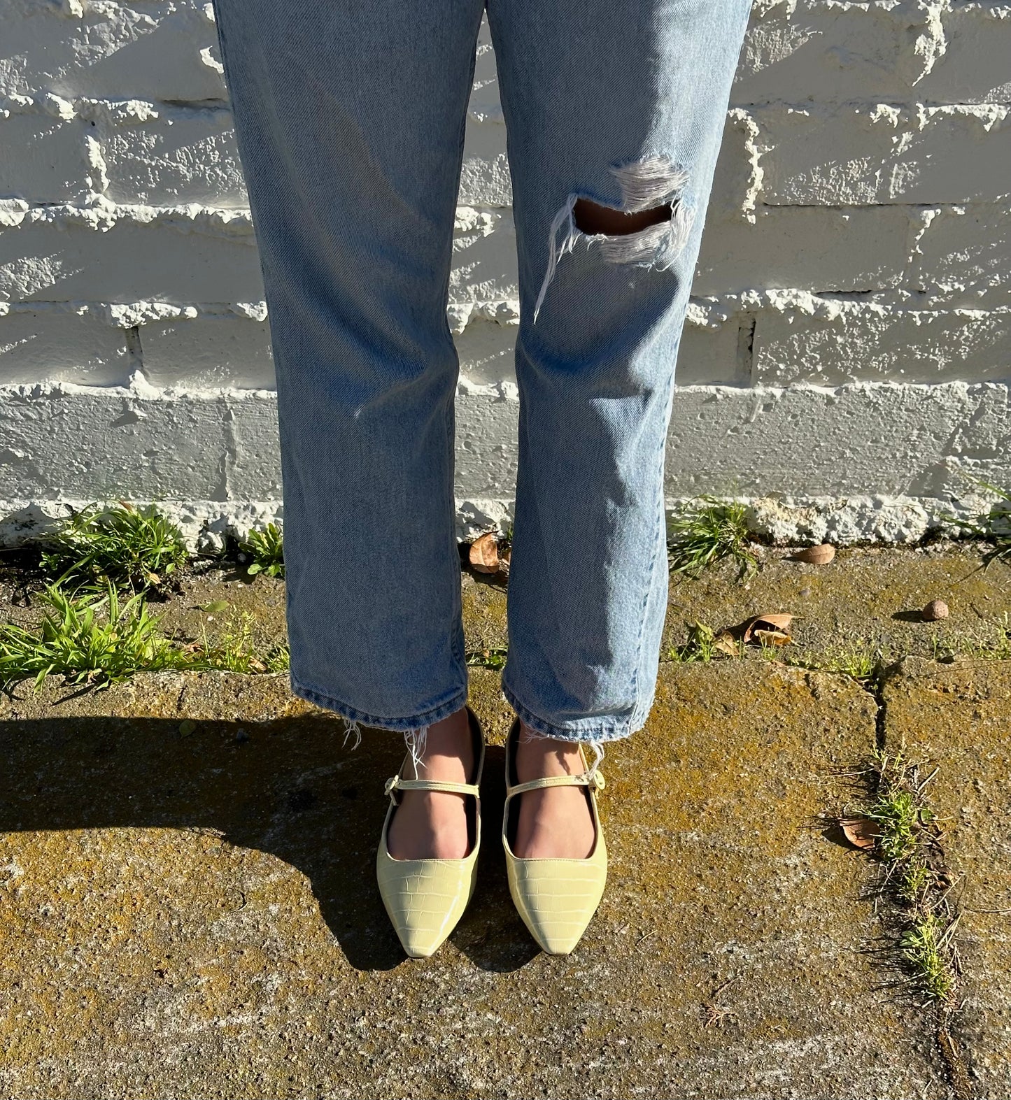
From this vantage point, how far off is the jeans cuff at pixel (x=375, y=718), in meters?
1.44 meters
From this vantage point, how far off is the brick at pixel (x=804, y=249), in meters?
1.75 meters
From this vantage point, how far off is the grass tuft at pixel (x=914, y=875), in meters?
1.45 meters
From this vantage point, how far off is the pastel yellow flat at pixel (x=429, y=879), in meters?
1.42 meters
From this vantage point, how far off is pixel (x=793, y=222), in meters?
1.73 meters
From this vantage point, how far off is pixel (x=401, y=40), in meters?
1.17 meters
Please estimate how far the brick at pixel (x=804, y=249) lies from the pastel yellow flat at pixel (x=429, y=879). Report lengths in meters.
0.79 meters
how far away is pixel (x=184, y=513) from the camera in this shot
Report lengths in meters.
1.89 meters
